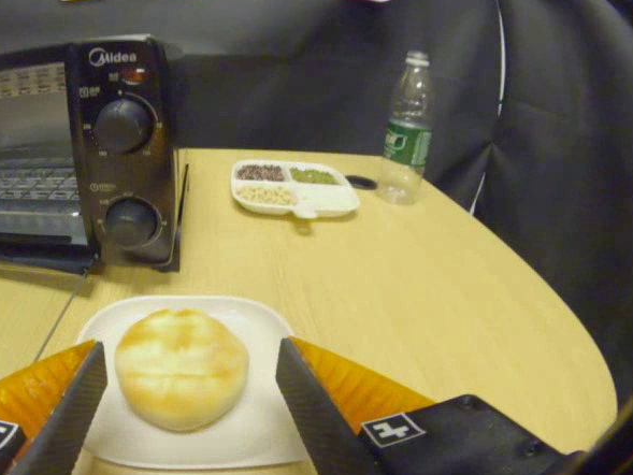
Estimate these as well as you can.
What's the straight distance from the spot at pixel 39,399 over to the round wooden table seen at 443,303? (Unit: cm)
Approx. 30.6 centimetres
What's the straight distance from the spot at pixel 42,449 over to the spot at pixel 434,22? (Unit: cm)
Approx. 97.5 centimetres
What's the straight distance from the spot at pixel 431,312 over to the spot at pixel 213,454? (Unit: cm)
Approx. 21.4 centimetres
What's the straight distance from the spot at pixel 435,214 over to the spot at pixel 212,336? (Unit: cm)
Approx. 38.2 centimetres
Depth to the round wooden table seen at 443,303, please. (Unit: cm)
Approx. 30.1 centimetres
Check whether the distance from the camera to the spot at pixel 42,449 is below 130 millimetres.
Yes
